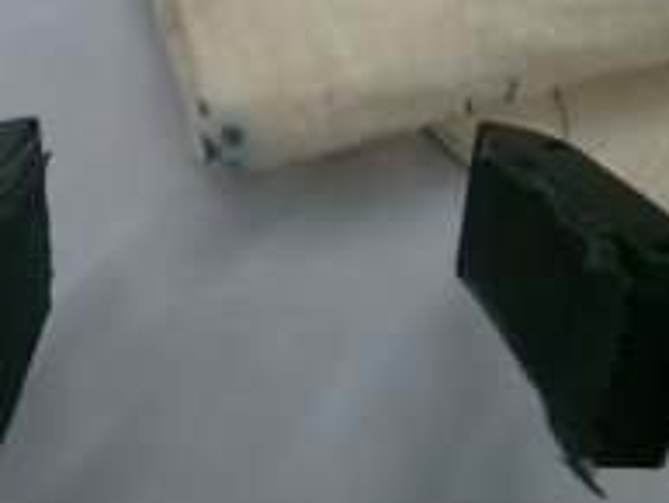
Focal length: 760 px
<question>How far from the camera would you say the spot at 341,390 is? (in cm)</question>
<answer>12.5 centimetres</answer>
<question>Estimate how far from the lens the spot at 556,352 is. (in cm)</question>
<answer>9.0 centimetres</answer>
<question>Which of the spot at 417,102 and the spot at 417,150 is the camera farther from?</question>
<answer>The spot at 417,150</answer>
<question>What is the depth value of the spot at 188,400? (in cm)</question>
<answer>11.9 centimetres</answer>
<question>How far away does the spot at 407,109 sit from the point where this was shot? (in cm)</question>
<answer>12.7 centimetres</answer>
